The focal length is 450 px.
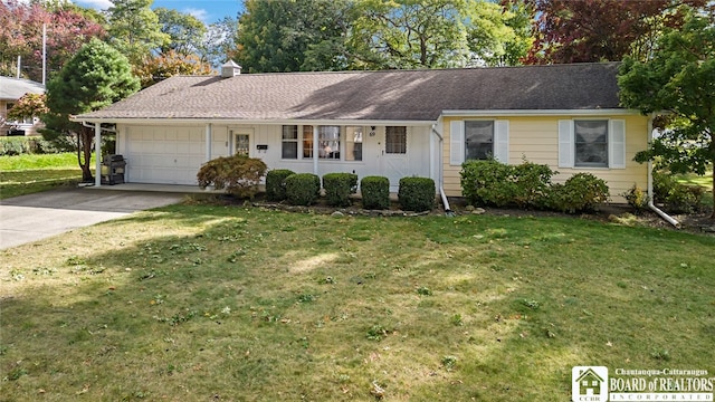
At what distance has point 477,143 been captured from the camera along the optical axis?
12.4 m

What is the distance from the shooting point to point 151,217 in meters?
9.56

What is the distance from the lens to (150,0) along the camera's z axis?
38.8 metres

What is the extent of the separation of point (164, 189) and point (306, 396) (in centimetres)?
1209

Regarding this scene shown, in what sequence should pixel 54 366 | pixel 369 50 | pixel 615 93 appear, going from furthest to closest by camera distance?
pixel 369 50
pixel 615 93
pixel 54 366

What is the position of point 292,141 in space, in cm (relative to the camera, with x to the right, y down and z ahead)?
(-203, -186, 1398)

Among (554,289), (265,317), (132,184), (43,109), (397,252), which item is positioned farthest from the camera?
(43,109)

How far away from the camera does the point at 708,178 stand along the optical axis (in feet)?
60.8

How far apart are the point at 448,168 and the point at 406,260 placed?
21.2ft

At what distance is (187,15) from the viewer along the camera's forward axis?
146ft

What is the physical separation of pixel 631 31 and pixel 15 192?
62.7 feet

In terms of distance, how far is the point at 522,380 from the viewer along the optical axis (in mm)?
3461

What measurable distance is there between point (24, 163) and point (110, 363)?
21232mm

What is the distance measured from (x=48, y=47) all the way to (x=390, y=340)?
48.3 meters

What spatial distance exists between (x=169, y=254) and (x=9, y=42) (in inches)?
1734

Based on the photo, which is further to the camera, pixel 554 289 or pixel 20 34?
pixel 20 34

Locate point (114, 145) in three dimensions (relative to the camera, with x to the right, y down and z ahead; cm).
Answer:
(-925, -211, 1714)

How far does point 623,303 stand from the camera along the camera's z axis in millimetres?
5012

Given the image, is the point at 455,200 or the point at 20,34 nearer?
the point at 455,200

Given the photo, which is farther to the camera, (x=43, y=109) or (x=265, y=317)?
(x=43, y=109)

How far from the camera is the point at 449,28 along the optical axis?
23062 millimetres

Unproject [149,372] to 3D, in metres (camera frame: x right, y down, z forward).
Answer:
(-1.63, 1.34, 3.53)

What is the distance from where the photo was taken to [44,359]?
12.2ft
